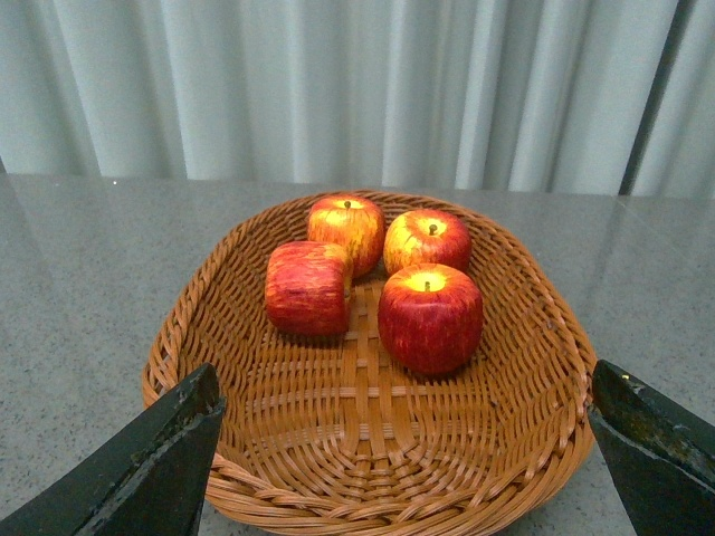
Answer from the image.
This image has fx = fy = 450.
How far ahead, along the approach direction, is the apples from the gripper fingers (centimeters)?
13.5 centimeters

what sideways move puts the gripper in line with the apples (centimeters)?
3.4 centimeters to the right

